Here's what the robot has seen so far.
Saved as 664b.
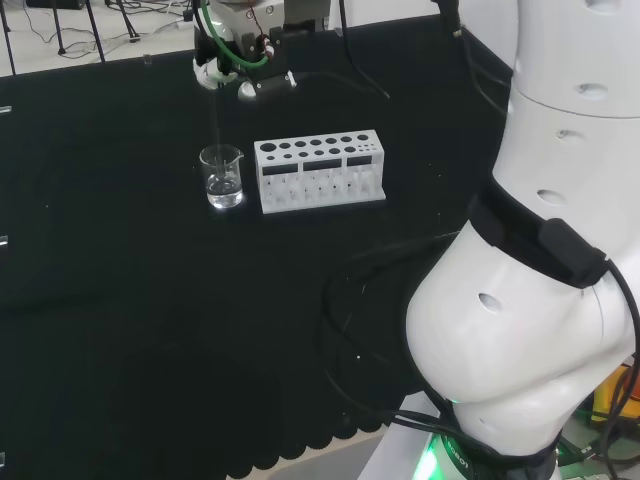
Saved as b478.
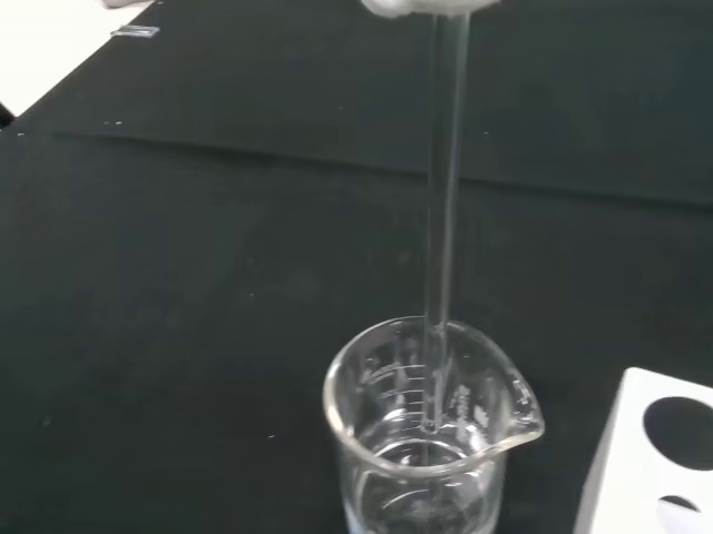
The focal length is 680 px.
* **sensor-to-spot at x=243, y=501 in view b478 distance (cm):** 31.6
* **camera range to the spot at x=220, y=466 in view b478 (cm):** 32.9
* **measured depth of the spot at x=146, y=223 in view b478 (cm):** 46.7
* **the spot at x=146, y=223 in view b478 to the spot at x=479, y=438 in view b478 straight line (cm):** 28.9
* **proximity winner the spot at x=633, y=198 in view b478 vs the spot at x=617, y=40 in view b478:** spot at x=633, y=198 in view b478
